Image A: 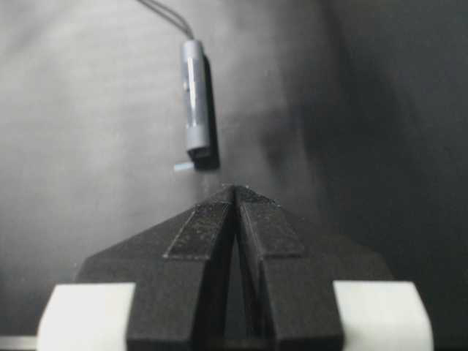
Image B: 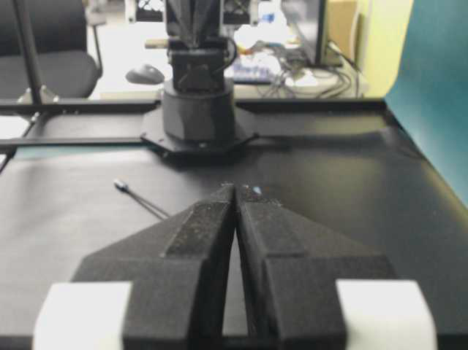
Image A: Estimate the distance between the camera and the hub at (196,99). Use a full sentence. Measured from the camera, the hub at (196,99) is 43.3 cm away.
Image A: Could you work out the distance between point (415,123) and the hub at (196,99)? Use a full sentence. The distance of point (415,123) from the hub at (196,99) is about 19.5 cm.
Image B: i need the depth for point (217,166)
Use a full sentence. From the lens, point (217,166) is about 72.8 cm away.
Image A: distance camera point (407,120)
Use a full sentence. The camera is separated from point (407,120) by 41.9 cm.
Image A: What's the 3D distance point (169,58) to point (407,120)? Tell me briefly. Straight-line distance, point (169,58) to point (407,120): 24.2 cm.
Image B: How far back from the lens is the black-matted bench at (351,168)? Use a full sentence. The range from the camera to the black-matted bench at (351,168) is 73.0 cm.
